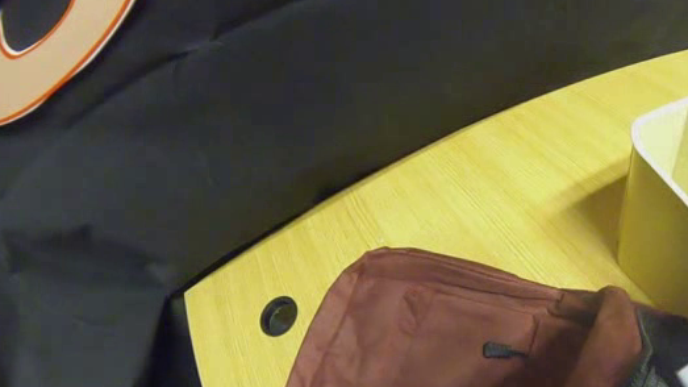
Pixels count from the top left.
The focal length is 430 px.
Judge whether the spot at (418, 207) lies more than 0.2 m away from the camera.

yes

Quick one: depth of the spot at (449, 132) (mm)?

561 mm

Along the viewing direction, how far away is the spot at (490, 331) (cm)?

29.3 cm

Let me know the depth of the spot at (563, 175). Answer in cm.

47.1 cm

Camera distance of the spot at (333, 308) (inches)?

13.7 in

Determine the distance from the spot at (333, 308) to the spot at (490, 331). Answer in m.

0.134 m

